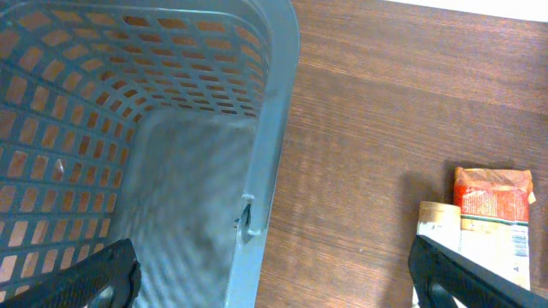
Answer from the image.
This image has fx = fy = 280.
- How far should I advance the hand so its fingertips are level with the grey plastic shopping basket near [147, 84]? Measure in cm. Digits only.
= 29.5
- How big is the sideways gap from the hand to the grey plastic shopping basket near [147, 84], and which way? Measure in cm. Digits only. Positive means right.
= -16.7
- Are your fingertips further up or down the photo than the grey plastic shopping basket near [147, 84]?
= down
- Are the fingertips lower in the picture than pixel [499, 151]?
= yes
